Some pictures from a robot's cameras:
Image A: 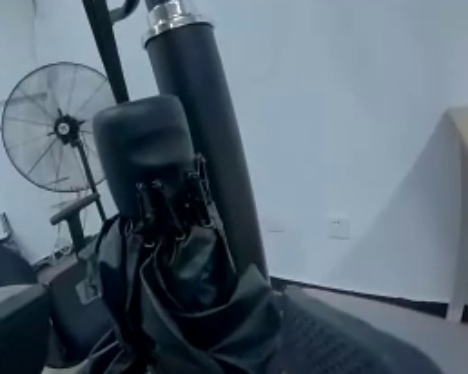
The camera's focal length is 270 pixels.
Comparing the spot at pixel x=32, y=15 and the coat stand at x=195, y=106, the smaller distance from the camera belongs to the coat stand at x=195, y=106.
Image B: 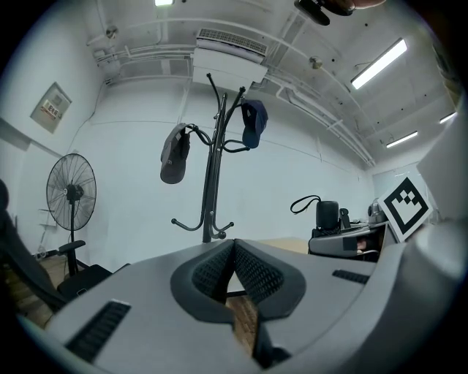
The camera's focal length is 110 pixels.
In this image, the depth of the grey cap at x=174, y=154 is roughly 0.495 meters.
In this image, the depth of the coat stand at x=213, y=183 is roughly 0.423 meters.
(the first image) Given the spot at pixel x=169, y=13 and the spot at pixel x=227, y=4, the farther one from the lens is the spot at pixel x=227, y=4.
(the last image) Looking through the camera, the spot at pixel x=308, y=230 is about 1.508 meters away.
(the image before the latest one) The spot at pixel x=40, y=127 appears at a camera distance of 1.407 meters.
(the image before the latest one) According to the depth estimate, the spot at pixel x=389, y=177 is 0.935 meters from the camera.
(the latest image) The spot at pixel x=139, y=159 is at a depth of 1.105 meters.
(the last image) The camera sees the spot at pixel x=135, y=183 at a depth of 1.041 meters.
